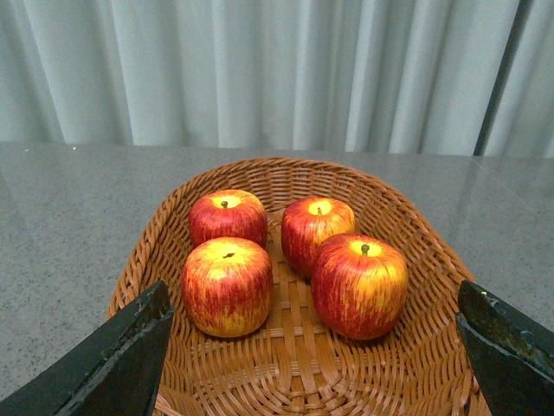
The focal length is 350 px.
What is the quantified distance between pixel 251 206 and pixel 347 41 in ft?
1.391

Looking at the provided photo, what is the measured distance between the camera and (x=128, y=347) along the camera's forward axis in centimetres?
7.4

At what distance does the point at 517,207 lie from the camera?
470 mm

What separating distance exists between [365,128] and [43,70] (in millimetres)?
582

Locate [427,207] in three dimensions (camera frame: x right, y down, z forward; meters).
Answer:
(0.203, -0.008, 0.465)

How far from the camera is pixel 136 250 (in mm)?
264

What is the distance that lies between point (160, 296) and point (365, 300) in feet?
0.538

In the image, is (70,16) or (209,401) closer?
(209,401)

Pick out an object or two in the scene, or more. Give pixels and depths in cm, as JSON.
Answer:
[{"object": "apple basket", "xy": [295, 346], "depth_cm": 25.2}]

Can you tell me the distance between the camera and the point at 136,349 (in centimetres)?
7.7

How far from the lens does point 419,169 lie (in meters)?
0.584

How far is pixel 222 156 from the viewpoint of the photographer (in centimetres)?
61.4

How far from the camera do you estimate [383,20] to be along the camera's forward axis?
1.812 feet

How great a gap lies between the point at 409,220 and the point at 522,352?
25.0 cm

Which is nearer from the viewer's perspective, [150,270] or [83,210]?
[150,270]

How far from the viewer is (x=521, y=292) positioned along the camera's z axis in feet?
1.070

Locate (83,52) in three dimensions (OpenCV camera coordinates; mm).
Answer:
(-337, -280, 597)

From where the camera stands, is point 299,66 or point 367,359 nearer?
point 367,359
